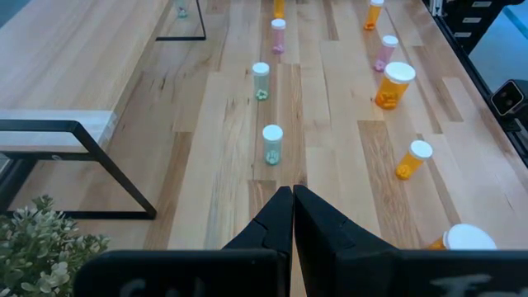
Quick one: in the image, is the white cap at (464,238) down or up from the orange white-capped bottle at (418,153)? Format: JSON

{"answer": "down"}

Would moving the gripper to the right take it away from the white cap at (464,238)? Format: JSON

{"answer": false}

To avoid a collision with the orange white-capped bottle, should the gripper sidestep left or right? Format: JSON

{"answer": "left"}

